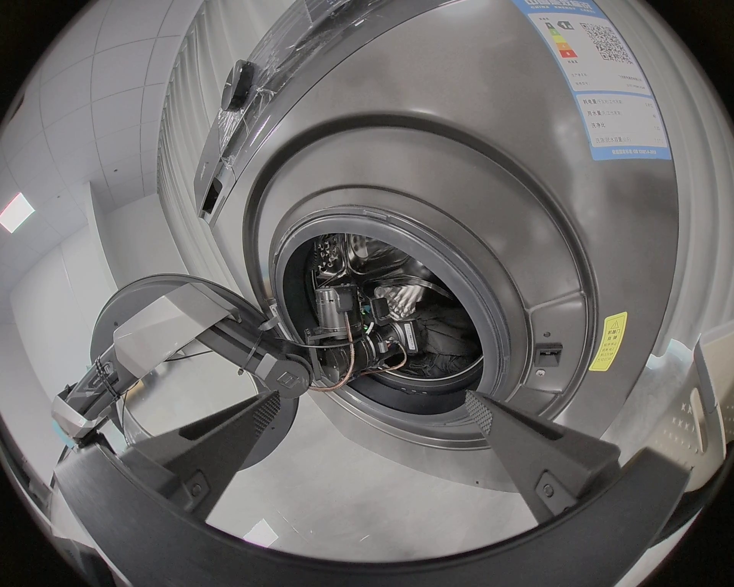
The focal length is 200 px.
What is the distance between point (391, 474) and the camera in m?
0.414

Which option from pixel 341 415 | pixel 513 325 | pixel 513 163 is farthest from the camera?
pixel 341 415

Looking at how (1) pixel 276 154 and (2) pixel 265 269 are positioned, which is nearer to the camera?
(1) pixel 276 154

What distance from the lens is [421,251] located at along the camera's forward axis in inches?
5.39

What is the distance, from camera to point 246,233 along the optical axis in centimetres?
25.5

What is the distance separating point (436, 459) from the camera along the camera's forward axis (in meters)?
0.301

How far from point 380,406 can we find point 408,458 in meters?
0.205

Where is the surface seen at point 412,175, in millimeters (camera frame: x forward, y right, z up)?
(121, 30, 79)

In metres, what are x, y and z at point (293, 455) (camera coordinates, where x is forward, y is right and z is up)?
(0.555, -0.262, -0.578)

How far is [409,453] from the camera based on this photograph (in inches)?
13.69

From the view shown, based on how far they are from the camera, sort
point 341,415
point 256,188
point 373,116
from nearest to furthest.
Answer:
point 373,116 → point 256,188 → point 341,415

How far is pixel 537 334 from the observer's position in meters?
0.122

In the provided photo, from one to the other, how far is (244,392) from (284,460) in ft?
1.585

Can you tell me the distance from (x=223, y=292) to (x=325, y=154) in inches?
11.35

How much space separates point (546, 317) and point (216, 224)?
466 mm

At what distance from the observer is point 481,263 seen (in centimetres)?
12.5

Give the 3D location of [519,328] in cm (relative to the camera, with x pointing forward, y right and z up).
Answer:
(12.8, 11.6, -2.7)

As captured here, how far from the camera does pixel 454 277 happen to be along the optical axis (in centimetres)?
13.4

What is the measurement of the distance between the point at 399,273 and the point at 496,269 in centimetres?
38.2

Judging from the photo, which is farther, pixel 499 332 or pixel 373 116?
pixel 499 332

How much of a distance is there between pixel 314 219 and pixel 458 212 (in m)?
0.129

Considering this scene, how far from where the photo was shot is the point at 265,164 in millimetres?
166

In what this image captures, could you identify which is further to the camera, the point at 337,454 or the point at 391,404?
the point at 337,454
